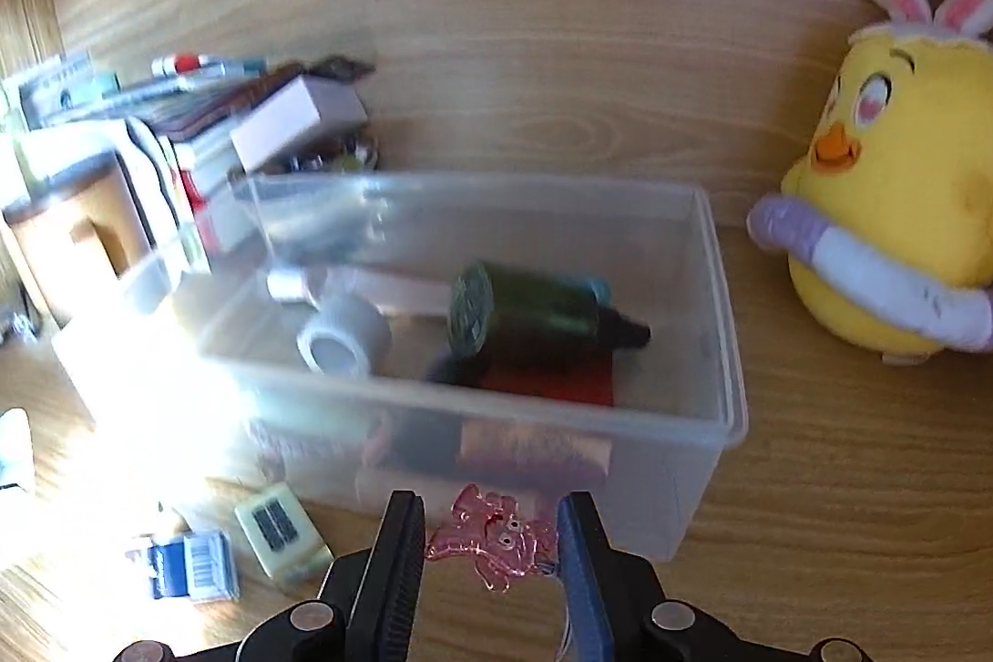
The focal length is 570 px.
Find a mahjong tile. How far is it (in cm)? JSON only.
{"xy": [282, 529], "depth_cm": 19.2}
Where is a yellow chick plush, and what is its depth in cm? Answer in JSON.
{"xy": [925, 196], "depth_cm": 17.6}
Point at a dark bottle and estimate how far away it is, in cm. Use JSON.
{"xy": [533, 315], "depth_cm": 22.0}
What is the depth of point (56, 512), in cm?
21.6
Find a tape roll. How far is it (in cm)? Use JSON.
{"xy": [346, 333], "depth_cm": 24.1}
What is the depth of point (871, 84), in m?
0.191
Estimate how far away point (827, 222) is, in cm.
20.5
